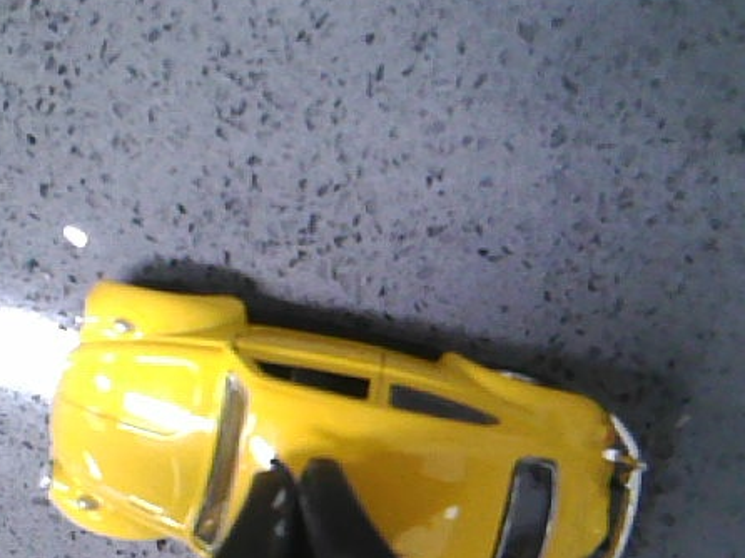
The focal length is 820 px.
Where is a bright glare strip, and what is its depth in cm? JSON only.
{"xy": [14, 350], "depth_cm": 16.8}
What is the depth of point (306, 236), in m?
0.161
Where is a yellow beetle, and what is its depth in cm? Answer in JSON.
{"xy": [496, 480], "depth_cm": 13.1}
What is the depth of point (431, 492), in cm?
12.8
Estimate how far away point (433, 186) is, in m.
0.158
